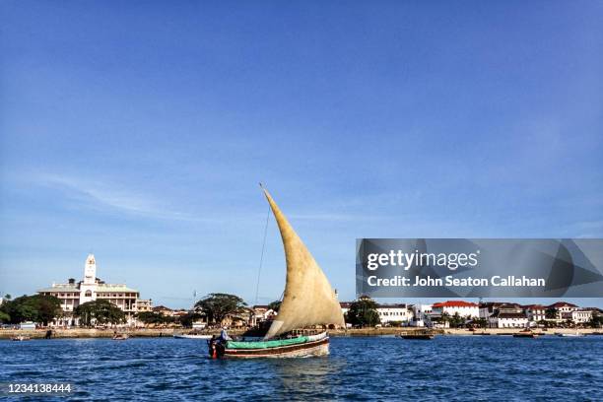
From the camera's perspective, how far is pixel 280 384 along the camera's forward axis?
36812 mm

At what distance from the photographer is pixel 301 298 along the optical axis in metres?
52.0

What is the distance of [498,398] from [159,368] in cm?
2885

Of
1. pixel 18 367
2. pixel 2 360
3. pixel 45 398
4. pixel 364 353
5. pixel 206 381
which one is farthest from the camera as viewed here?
pixel 364 353

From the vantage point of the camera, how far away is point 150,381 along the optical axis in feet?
128

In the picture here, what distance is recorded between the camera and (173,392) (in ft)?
111

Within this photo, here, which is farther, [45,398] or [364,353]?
[364,353]

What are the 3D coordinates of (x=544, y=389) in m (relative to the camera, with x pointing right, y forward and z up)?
(15.29, 36.44, -11.87)

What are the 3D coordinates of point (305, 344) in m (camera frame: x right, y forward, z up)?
(0.43, 56.28, -13.94)

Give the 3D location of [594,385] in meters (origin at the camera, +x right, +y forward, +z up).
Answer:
(19.75, 39.00, -12.44)

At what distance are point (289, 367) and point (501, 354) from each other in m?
38.9

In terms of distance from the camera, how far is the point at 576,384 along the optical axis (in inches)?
1554

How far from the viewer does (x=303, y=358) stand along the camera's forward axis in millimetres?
55906

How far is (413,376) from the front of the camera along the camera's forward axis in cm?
4284

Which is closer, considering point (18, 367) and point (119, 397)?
point (119, 397)

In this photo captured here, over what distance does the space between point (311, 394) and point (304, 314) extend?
2010 cm

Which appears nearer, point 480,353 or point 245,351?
point 245,351

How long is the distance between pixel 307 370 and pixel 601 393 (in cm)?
2003

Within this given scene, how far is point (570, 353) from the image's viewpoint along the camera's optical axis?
79188 millimetres

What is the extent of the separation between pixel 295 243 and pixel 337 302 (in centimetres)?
748

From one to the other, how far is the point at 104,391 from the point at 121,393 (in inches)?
61.6

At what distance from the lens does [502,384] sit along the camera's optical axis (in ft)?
126

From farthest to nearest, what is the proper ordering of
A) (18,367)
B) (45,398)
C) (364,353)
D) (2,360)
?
(364,353)
(2,360)
(18,367)
(45,398)
